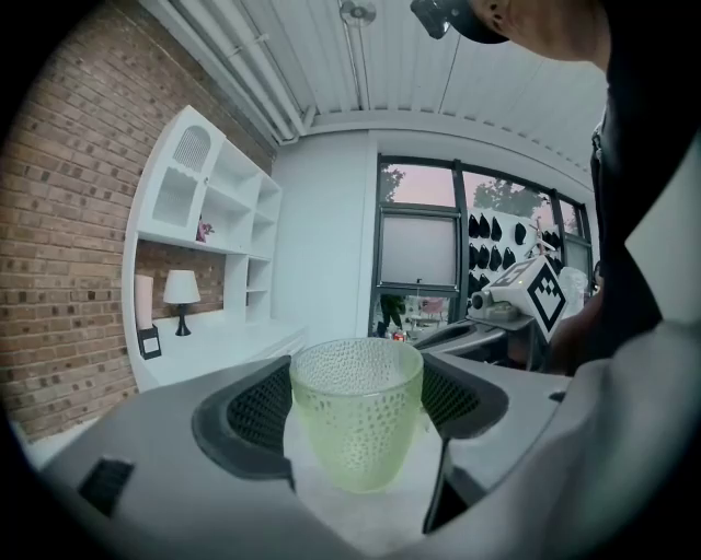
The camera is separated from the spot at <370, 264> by four feet.
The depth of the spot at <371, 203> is four feet.
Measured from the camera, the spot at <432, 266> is five feet away.
